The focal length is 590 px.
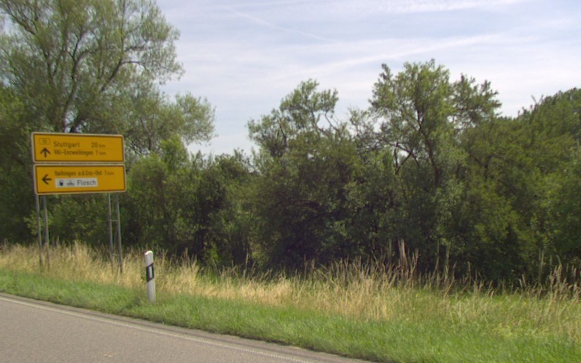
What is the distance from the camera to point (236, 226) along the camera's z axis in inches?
828

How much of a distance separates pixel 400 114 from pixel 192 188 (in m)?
9.58

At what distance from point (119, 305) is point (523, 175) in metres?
12.8

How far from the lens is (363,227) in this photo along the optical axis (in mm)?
18890

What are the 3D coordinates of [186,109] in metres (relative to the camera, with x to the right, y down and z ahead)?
(-6.77, -4.53, 38.64)

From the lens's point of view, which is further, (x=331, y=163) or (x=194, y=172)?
(x=194, y=172)

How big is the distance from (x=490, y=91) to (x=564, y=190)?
422cm

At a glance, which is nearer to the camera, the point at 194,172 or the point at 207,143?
the point at 194,172

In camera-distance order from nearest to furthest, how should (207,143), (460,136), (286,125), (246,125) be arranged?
(460,136) → (286,125) → (246,125) → (207,143)

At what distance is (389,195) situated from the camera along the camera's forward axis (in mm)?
19088

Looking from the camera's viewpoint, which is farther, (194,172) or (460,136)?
(194,172)

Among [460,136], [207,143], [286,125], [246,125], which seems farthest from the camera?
[207,143]

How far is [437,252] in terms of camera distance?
1660 centimetres

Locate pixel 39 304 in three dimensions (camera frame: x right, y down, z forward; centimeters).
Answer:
(-469, 223, 1095)

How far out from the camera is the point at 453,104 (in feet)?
53.1

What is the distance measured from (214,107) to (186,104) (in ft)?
6.02

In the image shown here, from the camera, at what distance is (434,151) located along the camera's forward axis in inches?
670

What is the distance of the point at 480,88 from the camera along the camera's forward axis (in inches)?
797

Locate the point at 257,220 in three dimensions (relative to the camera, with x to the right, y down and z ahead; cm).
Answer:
(-103, 120, 1862)

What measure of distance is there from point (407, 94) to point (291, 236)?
5738 millimetres

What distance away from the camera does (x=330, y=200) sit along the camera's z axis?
723 inches

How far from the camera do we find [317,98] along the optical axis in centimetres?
2200

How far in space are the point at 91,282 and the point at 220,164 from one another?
10720 millimetres
